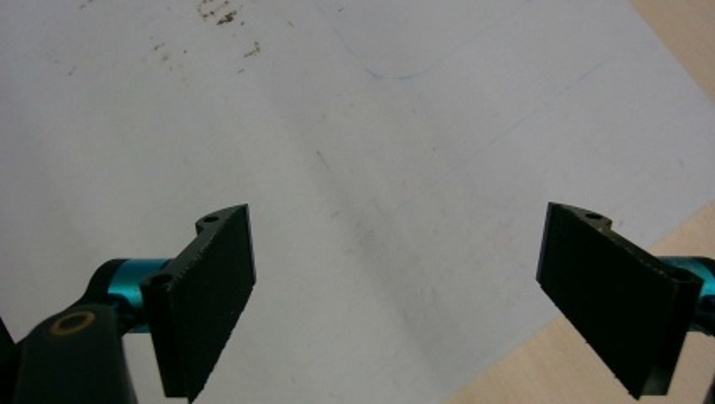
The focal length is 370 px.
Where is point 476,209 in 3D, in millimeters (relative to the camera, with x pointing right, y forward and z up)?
(84, 258, -6)

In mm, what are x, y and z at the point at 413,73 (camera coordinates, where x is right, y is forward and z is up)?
(42, 271, 95)

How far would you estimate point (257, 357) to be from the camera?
0.24m

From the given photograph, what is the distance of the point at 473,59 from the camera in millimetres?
273

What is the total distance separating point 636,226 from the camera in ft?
0.85

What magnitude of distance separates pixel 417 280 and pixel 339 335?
6.4 cm

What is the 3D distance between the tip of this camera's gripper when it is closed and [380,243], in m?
0.14

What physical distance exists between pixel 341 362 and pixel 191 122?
198 mm

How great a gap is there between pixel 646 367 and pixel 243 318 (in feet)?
0.74

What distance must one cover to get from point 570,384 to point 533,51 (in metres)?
0.24

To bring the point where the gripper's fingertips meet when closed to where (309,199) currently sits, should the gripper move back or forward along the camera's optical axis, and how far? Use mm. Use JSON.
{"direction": "forward", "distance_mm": 144}

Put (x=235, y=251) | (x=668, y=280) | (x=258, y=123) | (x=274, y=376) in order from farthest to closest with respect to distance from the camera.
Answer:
(x=258, y=123) > (x=274, y=376) > (x=235, y=251) > (x=668, y=280)

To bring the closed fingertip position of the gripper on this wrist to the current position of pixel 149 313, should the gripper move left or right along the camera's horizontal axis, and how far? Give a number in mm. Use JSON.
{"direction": "left", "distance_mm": 45}

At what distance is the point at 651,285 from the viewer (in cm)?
6.6

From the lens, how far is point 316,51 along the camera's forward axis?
10.68 inches

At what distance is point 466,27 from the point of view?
0.906ft

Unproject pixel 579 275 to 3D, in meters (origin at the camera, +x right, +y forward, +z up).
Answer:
(0.053, 0.086, -0.017)

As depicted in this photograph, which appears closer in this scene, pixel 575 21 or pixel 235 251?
pixel 235 251

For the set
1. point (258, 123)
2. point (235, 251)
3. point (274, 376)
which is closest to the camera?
point (235, 251)

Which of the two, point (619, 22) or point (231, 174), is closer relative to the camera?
point (231, 174)

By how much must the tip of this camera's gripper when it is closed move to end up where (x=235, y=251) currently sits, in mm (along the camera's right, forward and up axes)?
(-39, -21, -6)

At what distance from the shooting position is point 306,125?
263 millimetres

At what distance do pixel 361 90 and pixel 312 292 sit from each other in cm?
14.8

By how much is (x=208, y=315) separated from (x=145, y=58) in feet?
0.86

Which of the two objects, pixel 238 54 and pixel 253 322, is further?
pixel 238 54

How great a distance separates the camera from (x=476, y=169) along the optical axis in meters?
0.26

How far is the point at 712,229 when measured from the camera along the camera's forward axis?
259 millimetres
